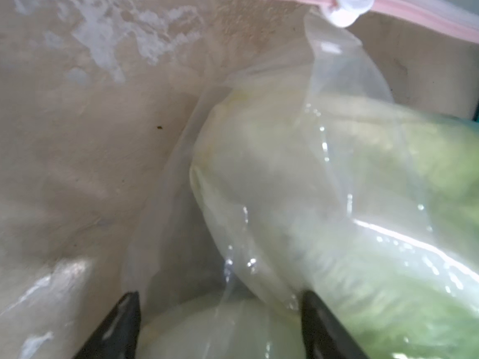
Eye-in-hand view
Depth estimate for the pink zip strip at (439, 13), please. Measure in centimeters. Roughly is fine. Leave out the unit.
10

What's the horizontal offset of the pink zip strip at (439, 13) from the tool tip in this view, in centimeters? Roughly is fine.
right: 8

Should the arm shift up or down, in the image from its camera, to be aimed at the pink zip strip at (439, 13)?
up

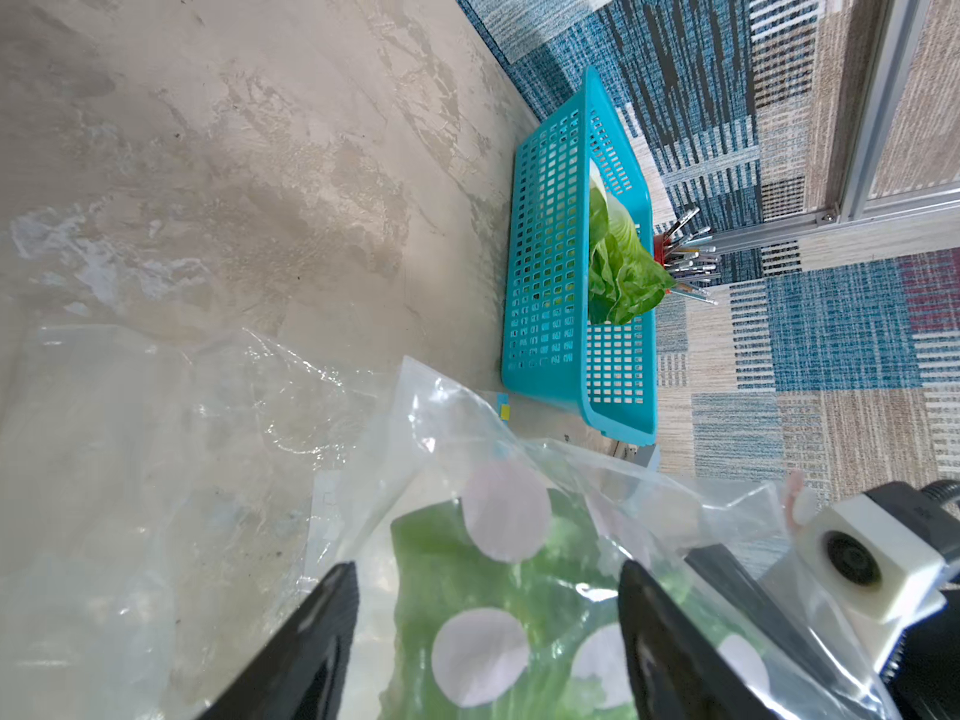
Depth estimate for the blue basket at (549, 281), please. Measure in centimeters. Roughly is fine. Leave out the unit.
39

What's the horizontal offset of the blue basket at (549, 281) from the tool tip in this view, in centimeters? Roughly is fine.
right: 6

